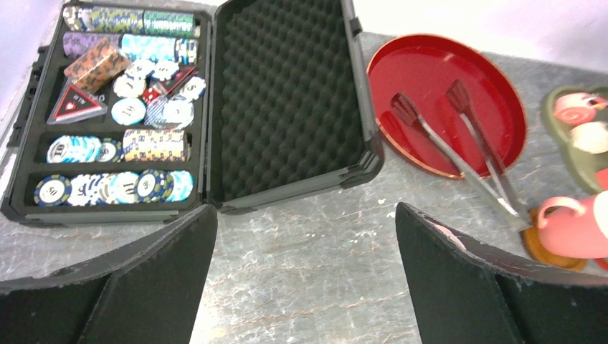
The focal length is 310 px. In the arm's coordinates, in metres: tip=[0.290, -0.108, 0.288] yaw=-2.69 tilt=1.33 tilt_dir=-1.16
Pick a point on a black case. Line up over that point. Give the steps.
Black case: at (284, 137)
Where the gripper would land: (269, 279)
Gap right in the picture ≈ 0.004 m
Gap up in the picture ≈ 0.148 m
Picture right, in the arm's axes = (cos(yaw), sin(yaw)) = (cos(-2.69), sin(-2.69)) = (-0.900, -0.436)
Picture up, in the arm's axes = (-sin(yaw), cos(yaw)) = (0.436, -0.900)
Move = gap right × picture right + gap up × picture up = 0.004 × (-0.900, -0.436) + 0.148 × (0.436, -0.900) = (0.061, -0.135) m
Goal = tip + move = (0.290, -0.108) + (0.061, -0.135) = (0.351, -0.243) m
Distance to move = √(0.061² + (-0.135)²) = 0.148 m
Lined up to begin with (within 0.02 m)? 0.148 ≥ 0.02, so no
